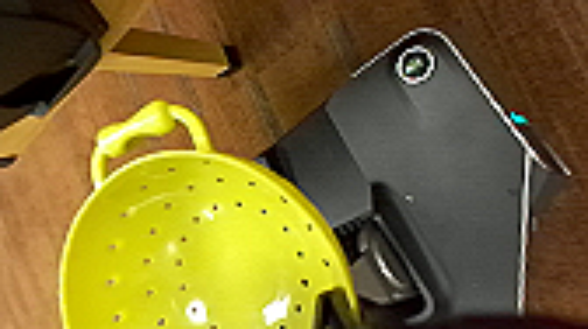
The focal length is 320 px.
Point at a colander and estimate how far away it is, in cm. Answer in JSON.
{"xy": [204, 250], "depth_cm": 16.9}
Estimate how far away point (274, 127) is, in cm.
101.7
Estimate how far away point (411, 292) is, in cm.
49.5
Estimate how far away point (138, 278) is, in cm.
16.2
